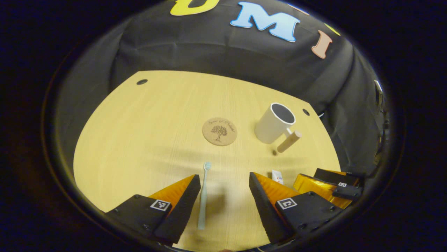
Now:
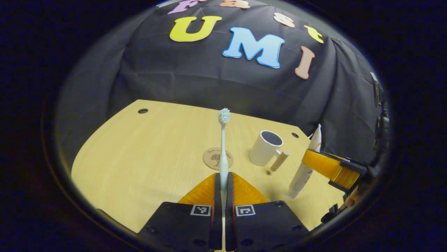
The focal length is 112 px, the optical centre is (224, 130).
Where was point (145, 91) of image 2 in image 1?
[145, 63]
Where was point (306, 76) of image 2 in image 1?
[323, 56]
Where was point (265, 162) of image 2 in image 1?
[272, 140]
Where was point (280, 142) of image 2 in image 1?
[292, 120]
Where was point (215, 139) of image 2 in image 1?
[218, 107]
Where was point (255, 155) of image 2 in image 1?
[262, 131]
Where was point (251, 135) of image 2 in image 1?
[260, 105]
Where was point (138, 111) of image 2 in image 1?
[137, 82]
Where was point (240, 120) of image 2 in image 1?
[249, 89]
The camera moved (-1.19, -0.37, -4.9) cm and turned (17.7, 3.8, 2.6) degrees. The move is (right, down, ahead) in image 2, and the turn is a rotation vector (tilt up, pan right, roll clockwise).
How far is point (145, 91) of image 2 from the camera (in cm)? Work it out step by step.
Match in image 1: (145, 63)
Lens distortion: too large to triangulate
Depth ≈ 71.4 cm
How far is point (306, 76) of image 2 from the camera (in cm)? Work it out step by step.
Match in image 1: (323, 56)
Lens distortion: too large to triangulate
Depth ≈ 62.4 cm
